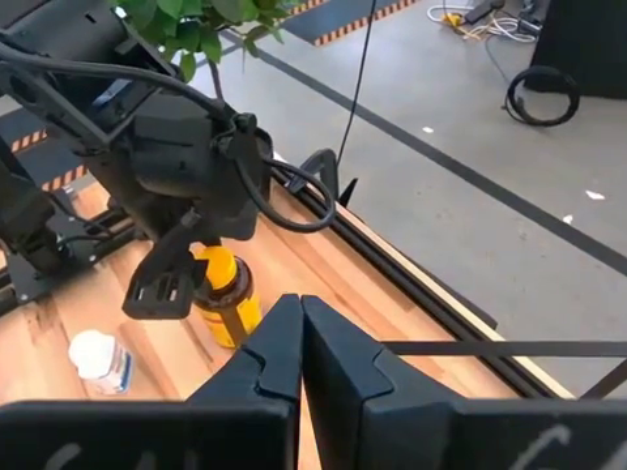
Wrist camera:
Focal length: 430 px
The horizontal direction the white-capped medicine bottle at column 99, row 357 must move in the image to reach the yellow cap at column 221, row 272 is right.
In image terms, the vertical direction the yellow cap at column 221, row 272 must move to reach the white-capped medicine bottle is down.
